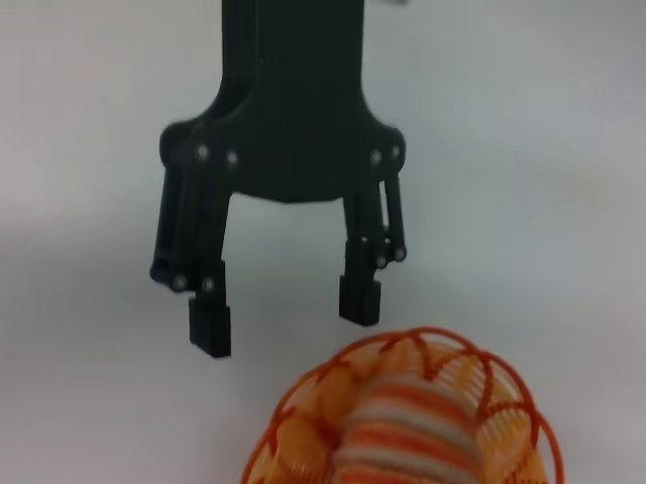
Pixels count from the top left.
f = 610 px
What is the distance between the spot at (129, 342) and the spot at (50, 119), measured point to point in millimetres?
136 millimetres

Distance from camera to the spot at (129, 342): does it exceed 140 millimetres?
yep

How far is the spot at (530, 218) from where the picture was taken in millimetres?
377 millimetres

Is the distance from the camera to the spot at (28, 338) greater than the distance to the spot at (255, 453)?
yep

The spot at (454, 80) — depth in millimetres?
420 millimetres

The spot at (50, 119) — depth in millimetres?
335 millimetres

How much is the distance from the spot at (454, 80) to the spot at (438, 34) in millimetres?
42 millimetres

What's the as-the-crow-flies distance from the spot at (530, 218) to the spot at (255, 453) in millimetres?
232 millimetres

